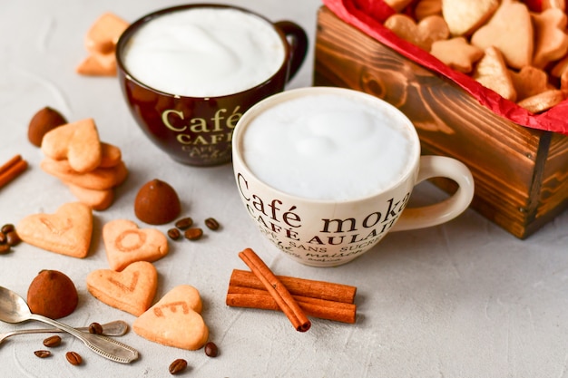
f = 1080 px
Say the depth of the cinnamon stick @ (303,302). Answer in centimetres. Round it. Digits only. 63
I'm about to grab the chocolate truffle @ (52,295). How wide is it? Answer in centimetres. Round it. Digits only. 3
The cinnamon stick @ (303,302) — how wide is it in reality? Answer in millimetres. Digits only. 12
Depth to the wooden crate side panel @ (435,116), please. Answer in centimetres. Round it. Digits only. 68
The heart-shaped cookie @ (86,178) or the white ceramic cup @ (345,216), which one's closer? white ceramic cup
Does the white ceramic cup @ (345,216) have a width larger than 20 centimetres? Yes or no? No.
